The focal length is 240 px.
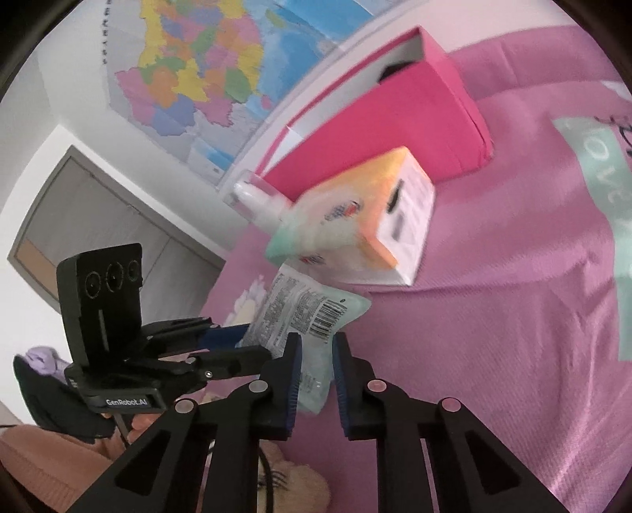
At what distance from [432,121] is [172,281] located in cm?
149.8

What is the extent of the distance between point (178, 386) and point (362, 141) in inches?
7.96

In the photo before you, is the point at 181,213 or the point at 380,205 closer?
the point at 380,205

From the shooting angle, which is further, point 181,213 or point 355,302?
point 181,213

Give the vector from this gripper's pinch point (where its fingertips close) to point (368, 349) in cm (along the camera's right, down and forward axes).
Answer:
(2.9, 0.7, 1.1)

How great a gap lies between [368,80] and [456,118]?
0.200 metres

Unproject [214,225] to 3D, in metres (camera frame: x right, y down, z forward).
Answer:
(-0.540, -0.267, 1.167)

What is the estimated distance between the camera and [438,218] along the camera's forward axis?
153 mm

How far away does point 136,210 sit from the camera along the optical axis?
1139 millimetres

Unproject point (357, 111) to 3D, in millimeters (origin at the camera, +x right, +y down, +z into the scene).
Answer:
(27, -114, 138)

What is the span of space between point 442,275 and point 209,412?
0.128 meters

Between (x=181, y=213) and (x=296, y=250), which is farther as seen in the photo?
(x=181, y=213)

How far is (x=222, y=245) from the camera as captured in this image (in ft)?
4.645

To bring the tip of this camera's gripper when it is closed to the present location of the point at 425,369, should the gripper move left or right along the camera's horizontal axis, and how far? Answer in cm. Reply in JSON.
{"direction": "right", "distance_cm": 5.2}

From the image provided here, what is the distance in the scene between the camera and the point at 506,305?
0.088 meters

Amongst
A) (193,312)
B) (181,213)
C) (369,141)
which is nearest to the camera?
(369,141)

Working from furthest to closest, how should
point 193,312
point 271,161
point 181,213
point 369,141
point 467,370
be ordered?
point 193,312, point 181,213, point 271,161, point 369,141, point 467,370

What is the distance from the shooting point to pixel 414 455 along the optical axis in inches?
1.68

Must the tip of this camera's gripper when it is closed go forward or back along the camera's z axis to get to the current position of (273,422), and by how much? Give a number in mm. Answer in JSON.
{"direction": "back", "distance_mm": 70}

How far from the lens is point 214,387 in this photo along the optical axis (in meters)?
0.272

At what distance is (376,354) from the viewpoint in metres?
0.134

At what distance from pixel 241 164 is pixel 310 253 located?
22.28 inches

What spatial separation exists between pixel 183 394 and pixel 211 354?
0.030 meters

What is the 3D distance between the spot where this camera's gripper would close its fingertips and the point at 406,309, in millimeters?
54

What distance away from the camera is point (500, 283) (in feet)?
0.314

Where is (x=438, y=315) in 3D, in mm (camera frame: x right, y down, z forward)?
(63, 20, 117)

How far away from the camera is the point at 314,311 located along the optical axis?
12.0cm
